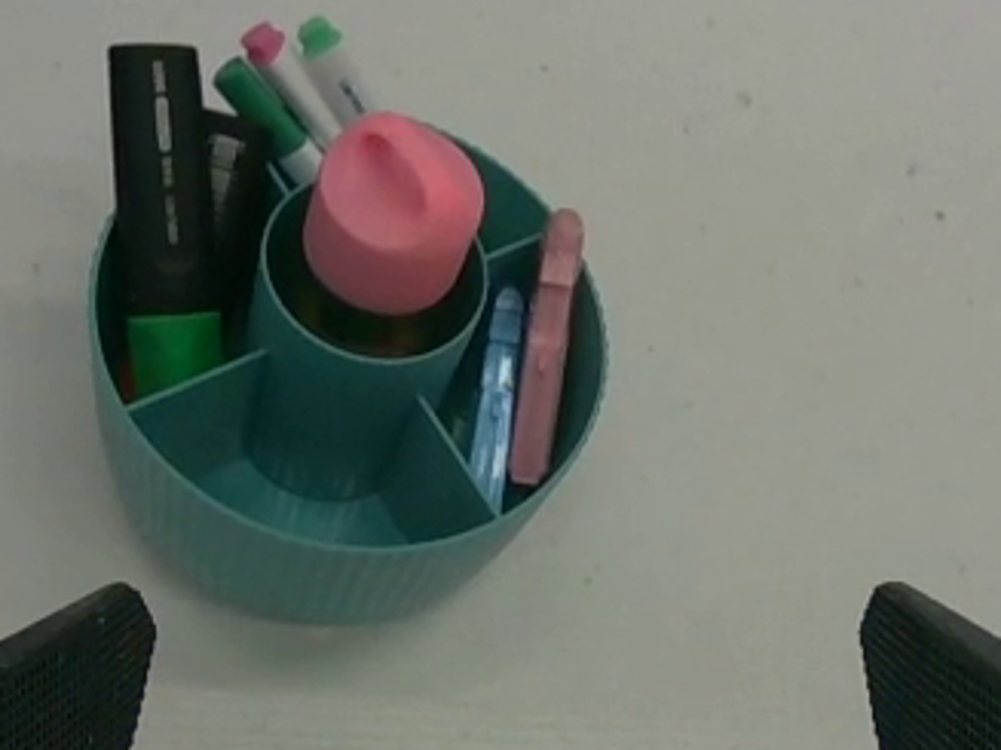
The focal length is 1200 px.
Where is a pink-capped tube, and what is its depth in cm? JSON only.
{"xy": [393, 218], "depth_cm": 28.7}
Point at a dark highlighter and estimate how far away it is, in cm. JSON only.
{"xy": [176, 179], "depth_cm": 32.5}
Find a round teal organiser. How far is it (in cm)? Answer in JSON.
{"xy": [329, 555], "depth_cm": 30.9}
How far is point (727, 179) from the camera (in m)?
0.536
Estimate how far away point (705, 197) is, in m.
0.527
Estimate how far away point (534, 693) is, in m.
0.407
